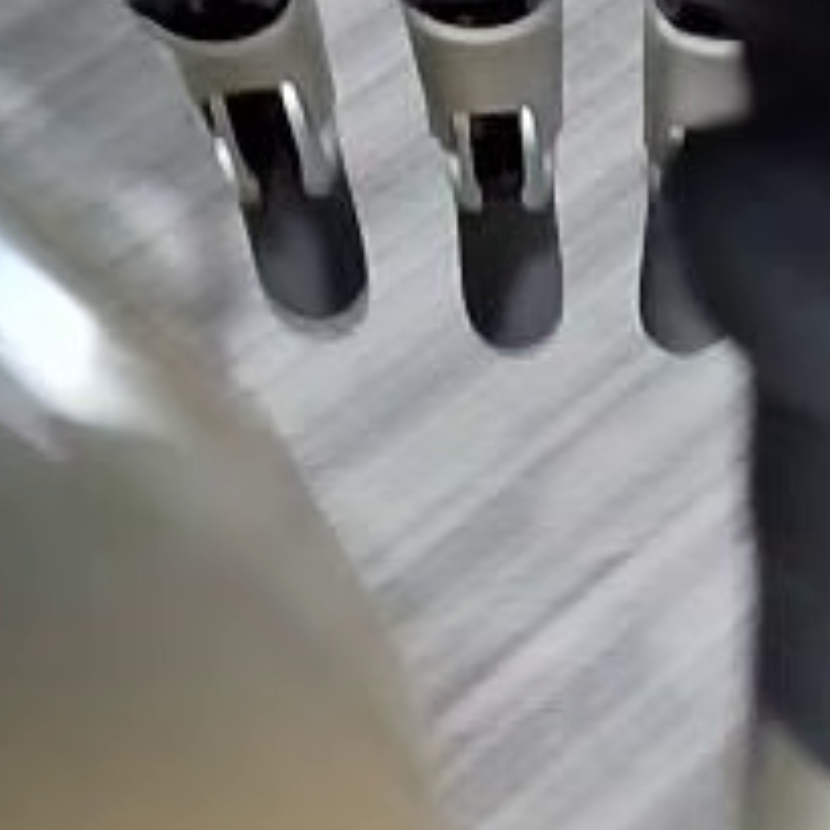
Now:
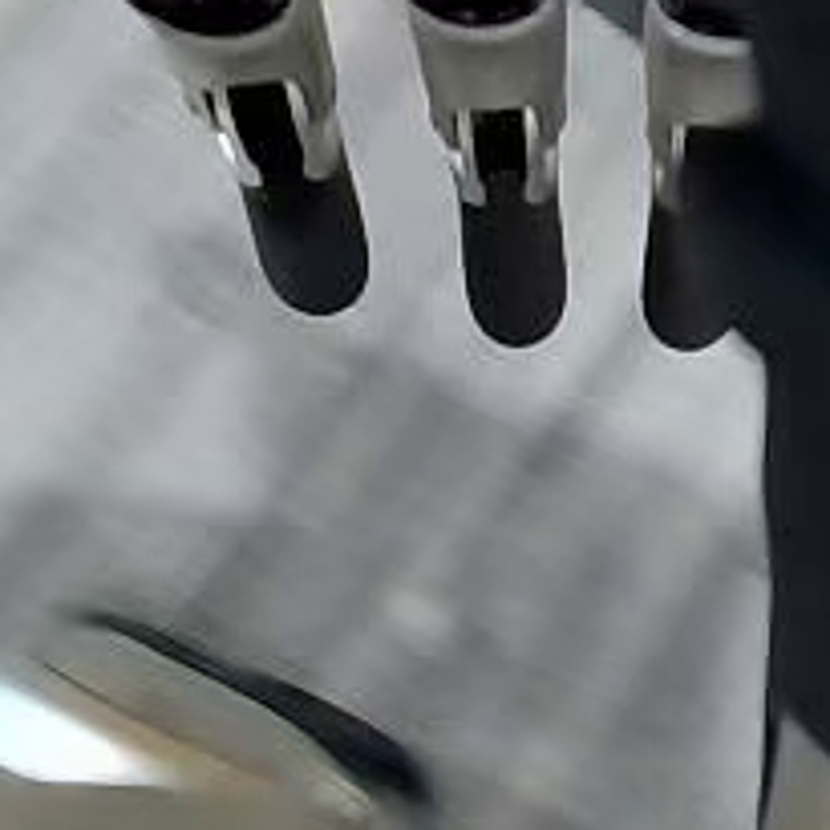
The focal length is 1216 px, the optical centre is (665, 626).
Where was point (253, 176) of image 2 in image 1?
on the gripper
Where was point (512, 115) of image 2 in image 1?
on the gripper
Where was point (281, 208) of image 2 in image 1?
on the gripper
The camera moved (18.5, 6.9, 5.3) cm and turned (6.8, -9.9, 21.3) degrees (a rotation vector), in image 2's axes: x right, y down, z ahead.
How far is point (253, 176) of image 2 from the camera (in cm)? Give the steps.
In image 1: it moves with the camera, so can't triangulate
Estimated depth ~ 16.3 cm
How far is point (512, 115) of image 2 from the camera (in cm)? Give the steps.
In image 1: it moves with the camera, so can't triangulate
Estimated depth ~ 16.6 cm
